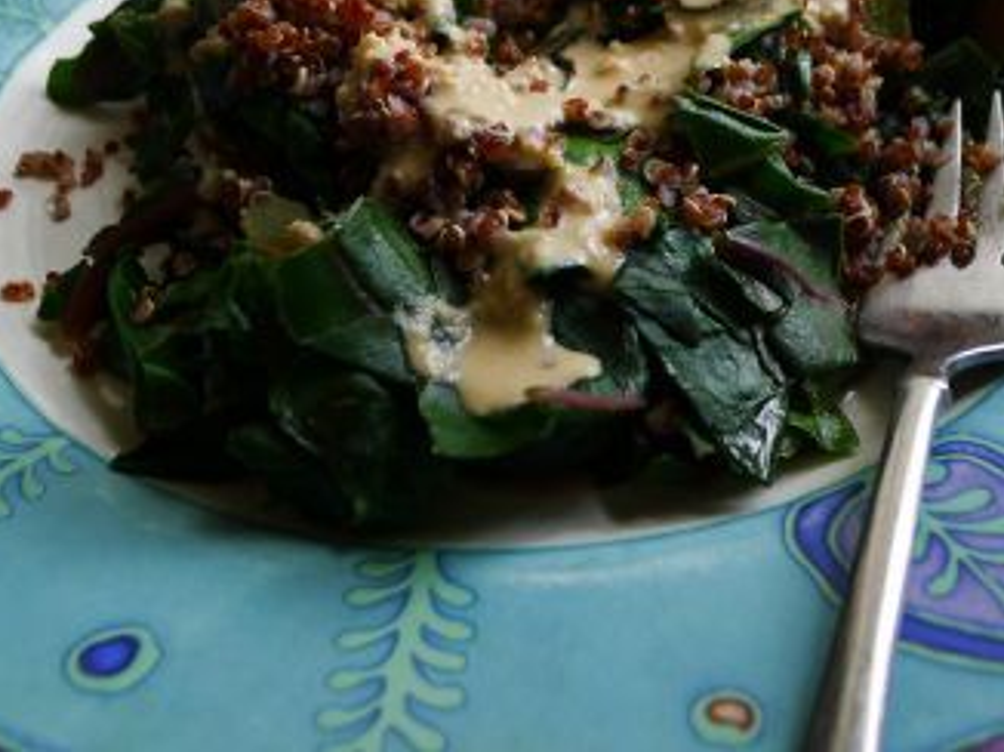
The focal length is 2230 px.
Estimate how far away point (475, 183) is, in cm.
35.7
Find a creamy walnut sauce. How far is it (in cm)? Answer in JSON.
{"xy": [602, 94], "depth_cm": 38.2}
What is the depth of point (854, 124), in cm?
38.7
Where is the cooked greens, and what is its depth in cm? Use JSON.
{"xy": [558, 158], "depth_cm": 35.7}
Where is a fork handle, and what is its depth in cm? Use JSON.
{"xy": [879, 580], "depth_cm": 30.2}
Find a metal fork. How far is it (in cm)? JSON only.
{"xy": [934, 352], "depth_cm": 34.5}
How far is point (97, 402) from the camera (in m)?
0.356
